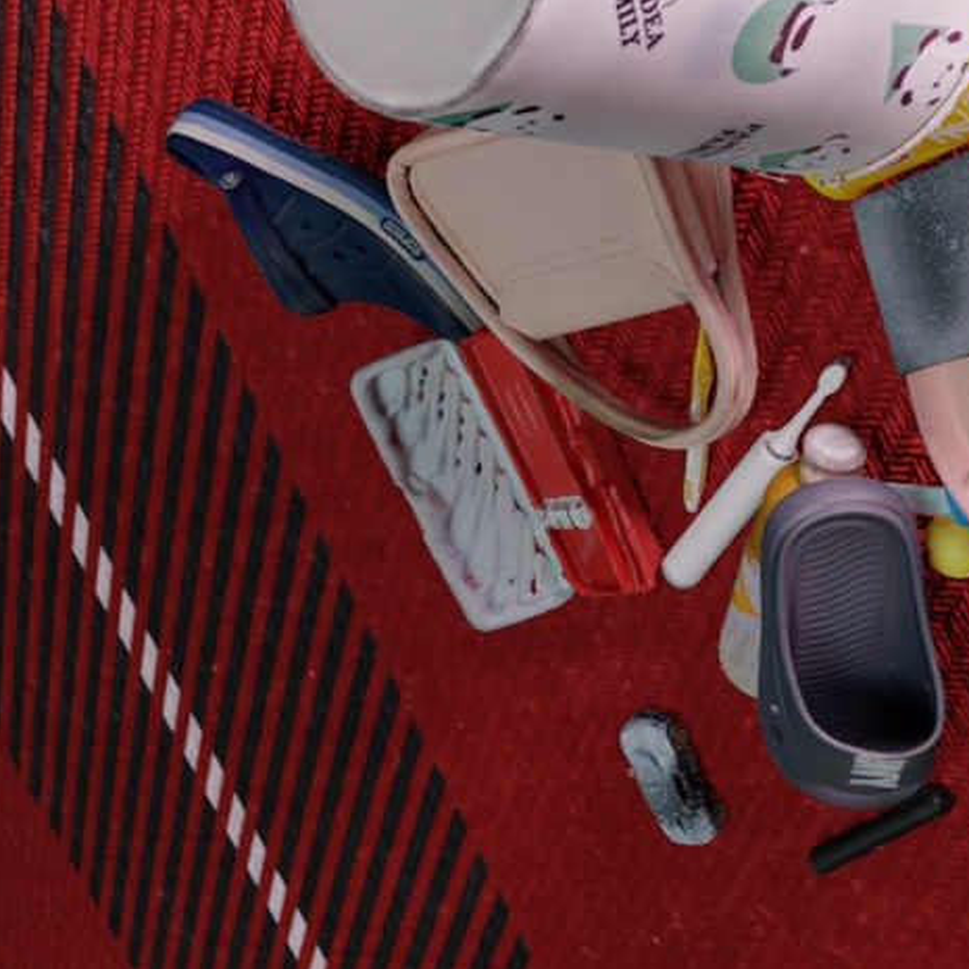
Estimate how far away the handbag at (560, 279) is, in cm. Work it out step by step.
Endpoints: (389, 195), (732, 195)
Real span ≈ 19.5 cm
Span in pixels = 732 − 389 = 343 px
Focal length ≈ 1910 px
Depth = focal length × real span ÷ span in pixels = 1910 × 19.5 ÷ 343 = 108.6 cm
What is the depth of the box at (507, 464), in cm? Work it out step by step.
Endpoints: (432, 340), (568, 601)
Real span ≈ 19.1 cm
Span in pixels = √((568 − 432)² + (601 − 340)²) = 294 px
Depth = focal length × real span ÷ span in pixels = 1910 × 19.1 ÷ 294 = 124.1 cm
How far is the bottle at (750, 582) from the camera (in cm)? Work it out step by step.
Endpoints: (844, 426), (725, 676)
Real span ≈ 16.4 cm
Span in pixels = √((844 − 725)² + (676 − 426)²) = 277 px
Depth = focal length × real span ÷ span in pixels = 1910 × 16.4 ÷ 277 = 113.1 cm
